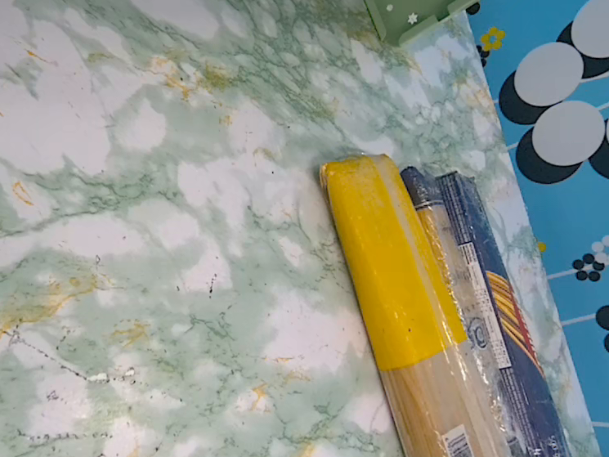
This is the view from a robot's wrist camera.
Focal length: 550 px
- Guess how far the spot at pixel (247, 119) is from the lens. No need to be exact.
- Around 380 mm
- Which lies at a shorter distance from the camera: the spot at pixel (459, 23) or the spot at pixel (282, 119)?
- The spot at pixel (282, 119)
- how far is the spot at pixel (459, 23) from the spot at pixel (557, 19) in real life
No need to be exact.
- Around 126 mm
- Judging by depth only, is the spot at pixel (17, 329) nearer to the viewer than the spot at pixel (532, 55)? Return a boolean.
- True
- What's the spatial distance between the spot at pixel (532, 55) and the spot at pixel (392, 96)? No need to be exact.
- Around 355 mm
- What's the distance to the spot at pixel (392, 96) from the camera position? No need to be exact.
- Around 582 mm
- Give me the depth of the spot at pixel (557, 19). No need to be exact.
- Around 835 mm
